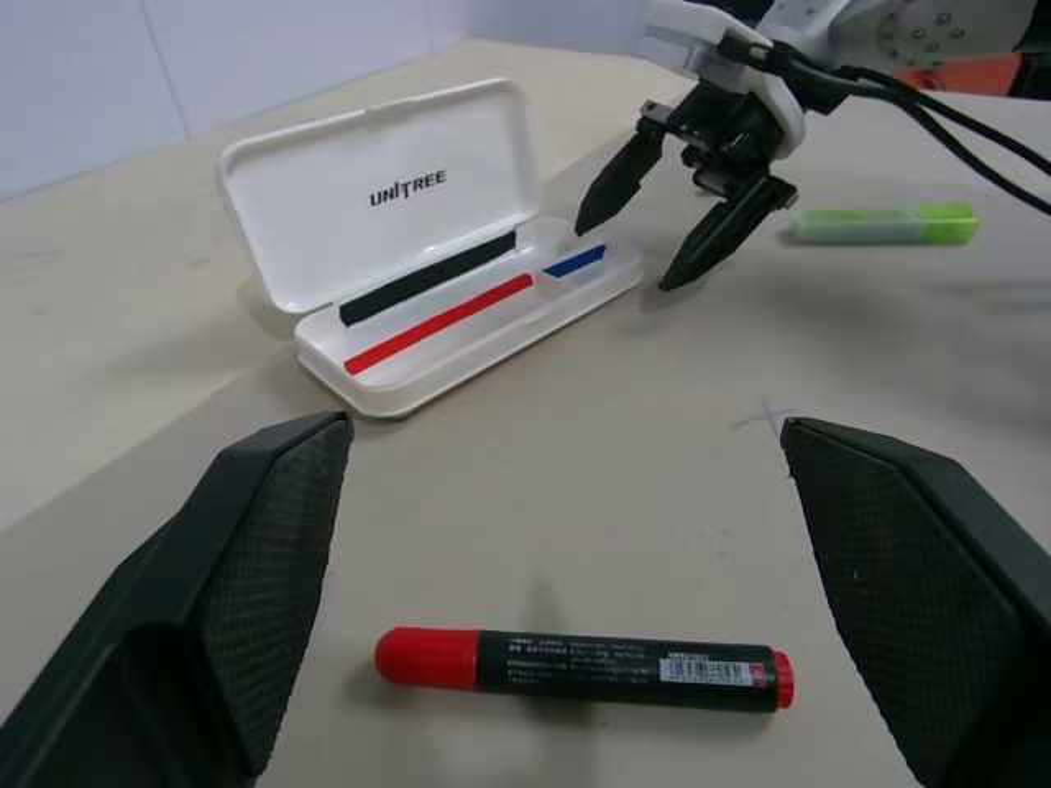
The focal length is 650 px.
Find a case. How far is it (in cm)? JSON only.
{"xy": [388, 222], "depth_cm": 32.6}
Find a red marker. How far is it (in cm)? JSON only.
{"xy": [477, 660], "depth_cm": 17.0}
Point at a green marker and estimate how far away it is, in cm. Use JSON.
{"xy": [950, 222], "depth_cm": 36.7}
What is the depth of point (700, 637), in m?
0.197
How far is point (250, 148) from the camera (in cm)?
27.1
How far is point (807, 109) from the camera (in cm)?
31.5
